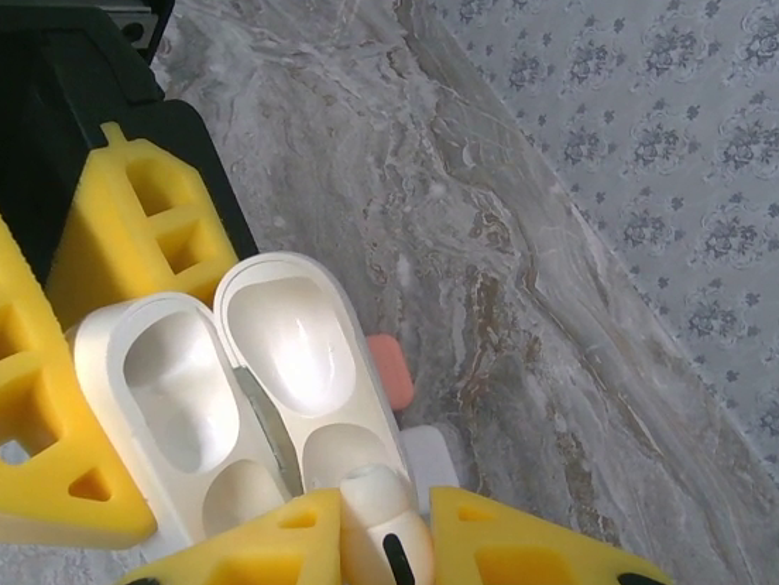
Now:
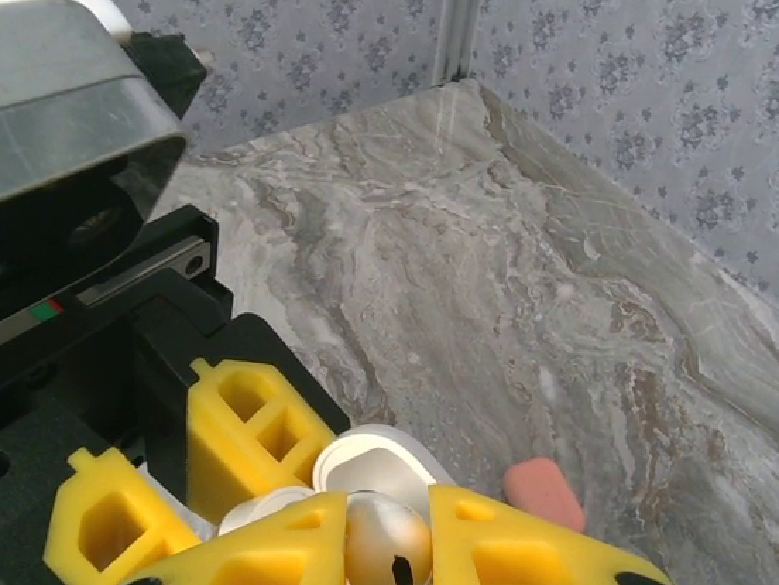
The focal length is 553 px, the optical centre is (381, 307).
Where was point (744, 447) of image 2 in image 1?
[555, 354]
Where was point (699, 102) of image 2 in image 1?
[594, 39]
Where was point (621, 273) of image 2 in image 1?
[490, 186]
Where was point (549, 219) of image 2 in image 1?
[436, 119]
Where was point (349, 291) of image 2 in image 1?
[222, 140]
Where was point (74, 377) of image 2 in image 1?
moved
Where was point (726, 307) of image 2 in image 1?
[569, 236]
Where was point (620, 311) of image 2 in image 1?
[481, 220]
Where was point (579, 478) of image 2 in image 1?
[415, 358]
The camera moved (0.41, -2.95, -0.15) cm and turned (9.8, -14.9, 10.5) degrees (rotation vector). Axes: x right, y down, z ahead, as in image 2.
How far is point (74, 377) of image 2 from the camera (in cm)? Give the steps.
Match in image 1: it moved, so can't triangulate
Estimated depth: about 11.5 cm
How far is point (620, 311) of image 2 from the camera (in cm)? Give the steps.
Match in image 1: (481, 220)
Lens distortion: small
With the camera's turn undone = (481, 220) rotated by (-9.8, 14.9, -10.5) degrees = (627, 280)
Parallax in y = 280 - 311 = -31 px
Pixels from centre = 280 - 307 = -27 px
Depth = (focal length * move down - pixels from centre * move ahead) / parallax = (553 * (-2.95) - (-27) * (-0.15)) / (-31) = (-1631.35 - 4.05) / (-31) = -1635.4 / (-31) = 52.8 cm
